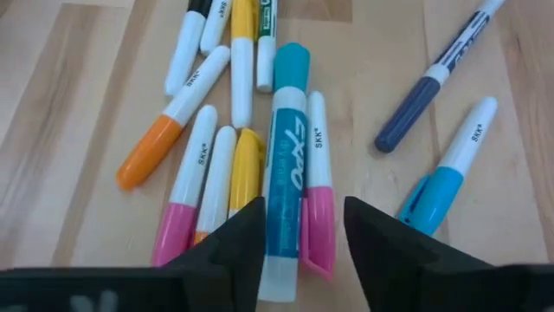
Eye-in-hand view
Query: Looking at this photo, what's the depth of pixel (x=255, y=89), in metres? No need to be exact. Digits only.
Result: 0.15
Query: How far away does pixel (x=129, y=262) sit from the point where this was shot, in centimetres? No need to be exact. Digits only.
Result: 12
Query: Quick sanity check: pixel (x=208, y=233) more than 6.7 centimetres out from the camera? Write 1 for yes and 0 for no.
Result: 1
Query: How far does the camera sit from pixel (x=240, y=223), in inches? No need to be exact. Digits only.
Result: 3
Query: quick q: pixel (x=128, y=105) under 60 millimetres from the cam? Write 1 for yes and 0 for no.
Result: 0
